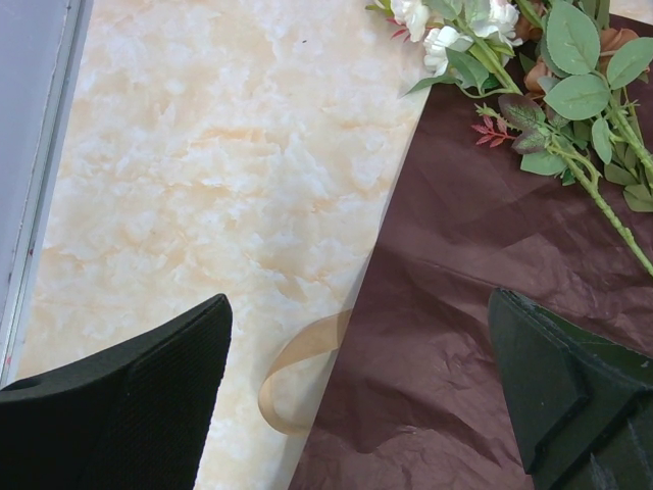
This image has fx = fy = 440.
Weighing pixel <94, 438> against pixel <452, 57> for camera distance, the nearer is pixel <94, 438>.
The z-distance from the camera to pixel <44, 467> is 2.6 inches.
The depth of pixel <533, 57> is 14.1 inches.
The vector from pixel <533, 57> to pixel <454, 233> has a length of 6.6 inches.
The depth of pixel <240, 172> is 14.8 inches.
